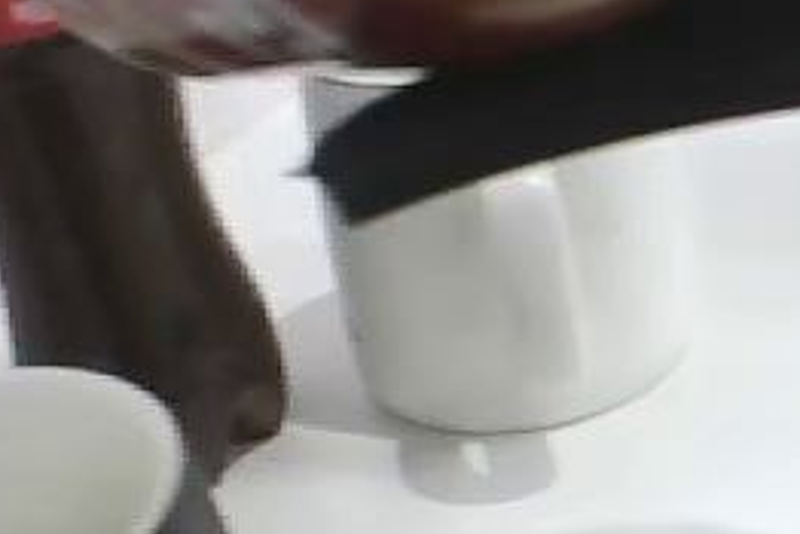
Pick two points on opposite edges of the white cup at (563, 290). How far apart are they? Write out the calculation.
Actual size ≈ 8.2 cm
Endpoints: (352, 336), (690, 264)
Size in the image = √((690 - 352)² + (336 - 264)²) = 346 px
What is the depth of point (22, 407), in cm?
23.0
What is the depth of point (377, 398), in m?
0.372
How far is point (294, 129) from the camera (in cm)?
54.7
